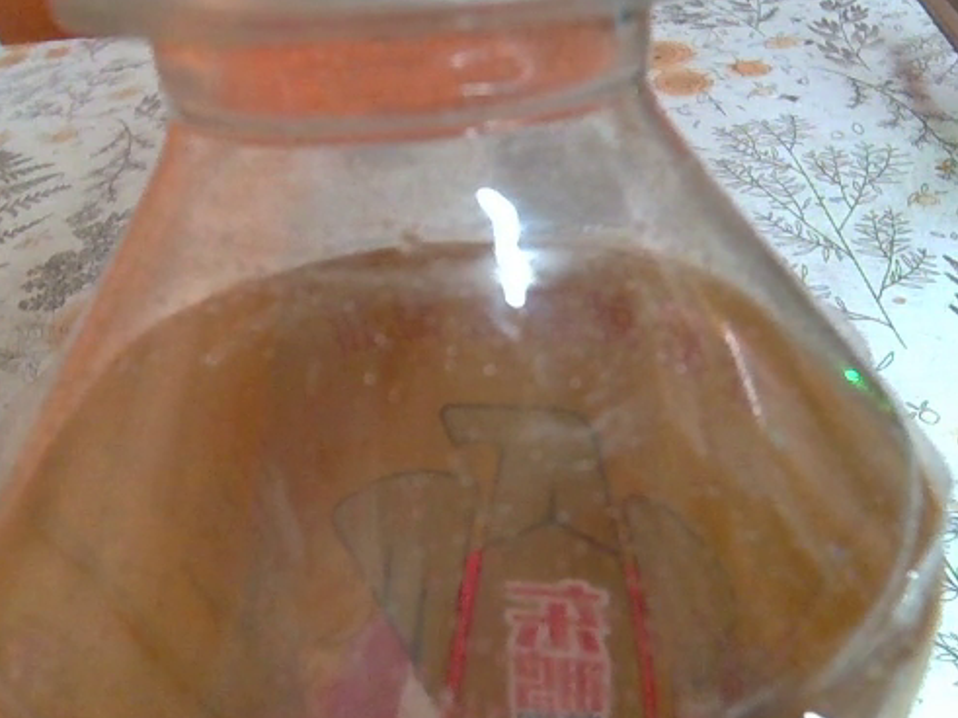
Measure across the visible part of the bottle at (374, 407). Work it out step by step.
Real size ≈ 29.9 cm
Endpoints: (20, 407), (894, 407)
Apparent size = 894 - 20 = 874 px
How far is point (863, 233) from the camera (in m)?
0.29
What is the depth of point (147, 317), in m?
0.30
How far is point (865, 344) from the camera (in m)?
0.25
